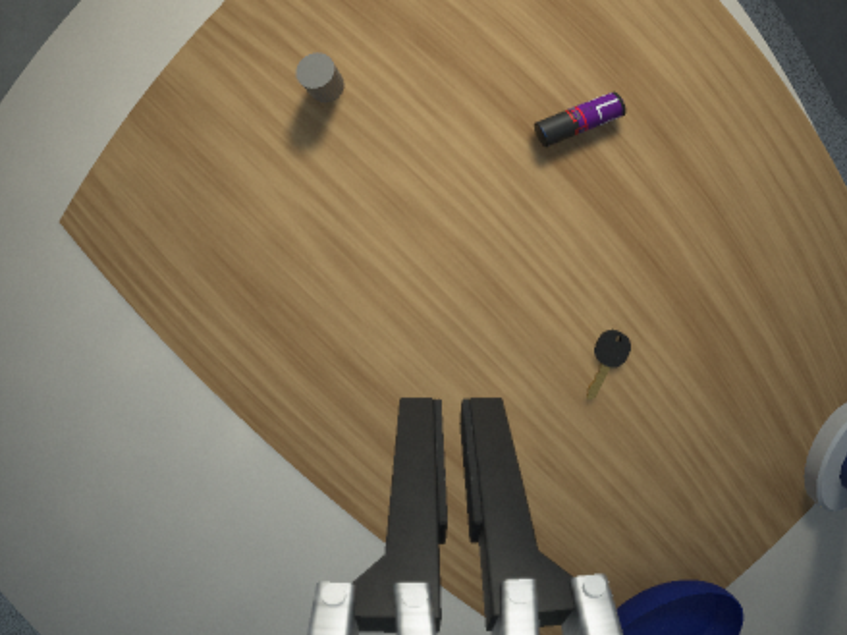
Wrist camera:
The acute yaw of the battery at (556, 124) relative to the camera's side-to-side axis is 26 deg.
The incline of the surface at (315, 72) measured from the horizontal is 0 deg.
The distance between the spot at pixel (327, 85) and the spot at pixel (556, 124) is 11.5 centimeters.
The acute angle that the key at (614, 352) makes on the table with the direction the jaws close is 68 deg.
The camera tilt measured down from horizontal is 80 deg.
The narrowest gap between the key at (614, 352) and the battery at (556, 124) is 10.6 centimeters.
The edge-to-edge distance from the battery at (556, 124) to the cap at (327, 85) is 10.2 centimeters.
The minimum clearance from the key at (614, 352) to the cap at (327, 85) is 19.4 centimeters.
